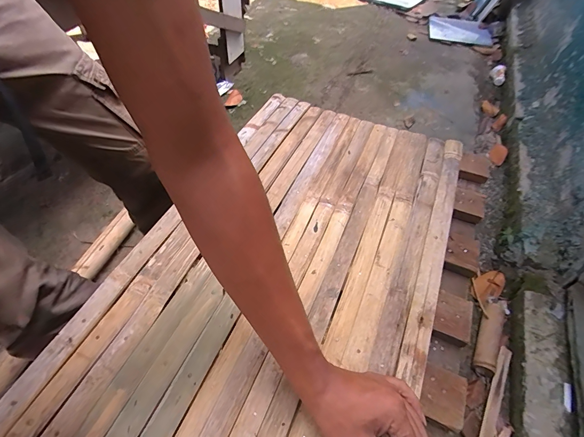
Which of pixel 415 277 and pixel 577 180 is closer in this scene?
pixel 415 277

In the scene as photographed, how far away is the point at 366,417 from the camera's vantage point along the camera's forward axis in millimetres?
298

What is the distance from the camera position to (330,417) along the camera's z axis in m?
0.30

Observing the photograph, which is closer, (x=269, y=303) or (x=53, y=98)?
(x=269, y=303)

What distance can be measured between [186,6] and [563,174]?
1.21 meters

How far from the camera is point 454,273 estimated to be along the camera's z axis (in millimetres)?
484

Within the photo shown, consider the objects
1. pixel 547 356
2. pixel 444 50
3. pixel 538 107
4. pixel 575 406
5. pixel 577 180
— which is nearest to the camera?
pixel 575 406

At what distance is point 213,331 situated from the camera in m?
0.40

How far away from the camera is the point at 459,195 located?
0.56 meters

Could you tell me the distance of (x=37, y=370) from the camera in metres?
0.36

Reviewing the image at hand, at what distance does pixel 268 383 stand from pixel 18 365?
69.7 cm

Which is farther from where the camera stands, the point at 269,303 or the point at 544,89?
the point at 544,89

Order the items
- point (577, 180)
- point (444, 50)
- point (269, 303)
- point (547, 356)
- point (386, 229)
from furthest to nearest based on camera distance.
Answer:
point (444, 50), point (577, 180), point (547, 356), point (386, 229), point (269, 303)

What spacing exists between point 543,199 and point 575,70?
56.5cm

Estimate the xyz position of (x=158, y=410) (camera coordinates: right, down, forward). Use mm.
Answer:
(-144, 209, 349)

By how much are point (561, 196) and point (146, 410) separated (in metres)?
1.19

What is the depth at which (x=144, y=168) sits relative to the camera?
1.717ft

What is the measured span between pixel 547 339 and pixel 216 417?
2.712 ft

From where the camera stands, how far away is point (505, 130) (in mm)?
1340

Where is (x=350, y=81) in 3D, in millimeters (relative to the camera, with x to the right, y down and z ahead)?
(297, -699, 1638)

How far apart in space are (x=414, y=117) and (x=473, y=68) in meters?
0.56

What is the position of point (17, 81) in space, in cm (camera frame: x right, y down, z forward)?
(-33.9, -17.0, 39.8)

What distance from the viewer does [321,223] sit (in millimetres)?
504
